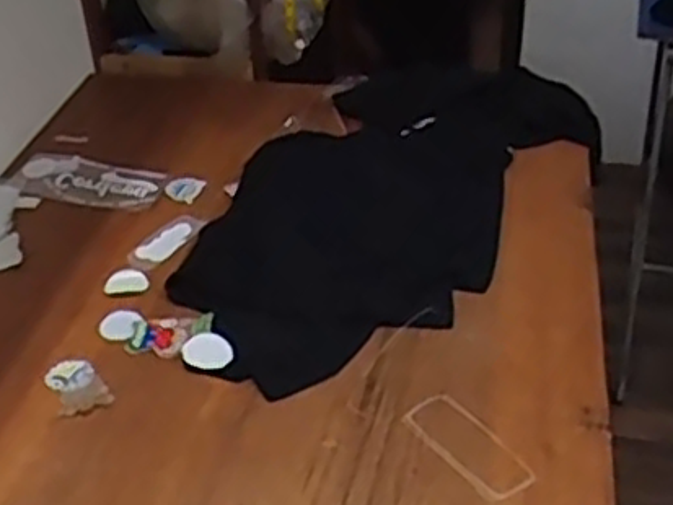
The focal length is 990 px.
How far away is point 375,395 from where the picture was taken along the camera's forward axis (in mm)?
1118

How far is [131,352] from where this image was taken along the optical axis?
3.820 ft

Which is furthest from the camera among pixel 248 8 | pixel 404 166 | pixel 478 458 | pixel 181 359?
pixel 248 8

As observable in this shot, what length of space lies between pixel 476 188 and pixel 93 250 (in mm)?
551

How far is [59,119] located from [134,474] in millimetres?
811

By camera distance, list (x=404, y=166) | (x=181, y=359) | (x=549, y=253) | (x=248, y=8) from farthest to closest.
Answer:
(x=248, y=8), (x=404, y=166), (x=549, y=253), (x=181, y=359)

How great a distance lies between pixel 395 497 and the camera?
0.995 meters

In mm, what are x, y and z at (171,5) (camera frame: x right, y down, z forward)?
(-294, -441, 1747)

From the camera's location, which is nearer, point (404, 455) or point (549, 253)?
point (404, 455)

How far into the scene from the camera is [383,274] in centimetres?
131.2

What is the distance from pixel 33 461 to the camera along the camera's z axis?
40.79 inches

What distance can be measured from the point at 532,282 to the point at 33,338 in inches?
24.67

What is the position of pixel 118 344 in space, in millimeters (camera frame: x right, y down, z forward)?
(-261, 110, 1174)

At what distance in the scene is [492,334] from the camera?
1.179 meters

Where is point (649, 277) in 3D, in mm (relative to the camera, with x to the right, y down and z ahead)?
(725, 58, 2313)

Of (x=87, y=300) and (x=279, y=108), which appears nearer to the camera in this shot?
(x=87, y=300)

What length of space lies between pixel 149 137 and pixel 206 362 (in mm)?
565

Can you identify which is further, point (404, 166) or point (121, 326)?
point (404, 166)

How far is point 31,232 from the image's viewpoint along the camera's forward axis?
4.539 feet

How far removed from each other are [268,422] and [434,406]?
0.600 ft

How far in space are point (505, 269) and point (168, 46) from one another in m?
0.848

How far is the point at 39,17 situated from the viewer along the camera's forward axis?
5.418ft

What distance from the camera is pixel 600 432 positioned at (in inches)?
41.70
